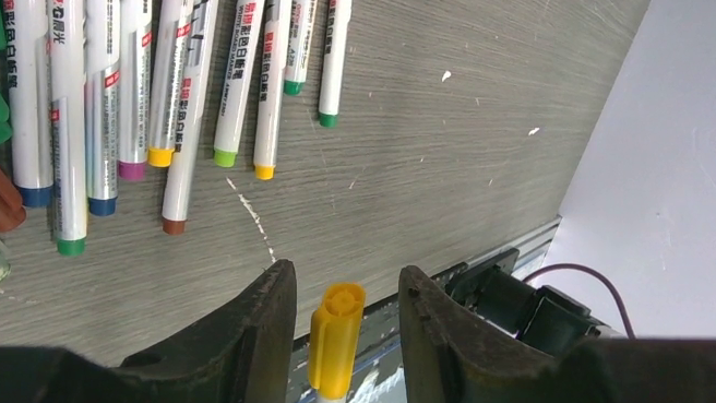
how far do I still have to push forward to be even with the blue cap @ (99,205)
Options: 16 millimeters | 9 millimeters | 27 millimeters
27 millimeters
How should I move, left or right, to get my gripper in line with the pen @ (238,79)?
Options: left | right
left
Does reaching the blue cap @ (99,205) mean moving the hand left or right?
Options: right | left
left
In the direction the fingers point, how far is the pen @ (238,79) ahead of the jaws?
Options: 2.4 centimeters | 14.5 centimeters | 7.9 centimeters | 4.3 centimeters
7.9 centimeters
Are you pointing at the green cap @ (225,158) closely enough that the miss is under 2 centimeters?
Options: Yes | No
No
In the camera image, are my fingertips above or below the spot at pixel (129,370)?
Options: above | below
above
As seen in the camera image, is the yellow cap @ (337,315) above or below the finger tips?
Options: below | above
below
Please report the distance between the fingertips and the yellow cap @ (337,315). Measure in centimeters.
2.3 centimeters.
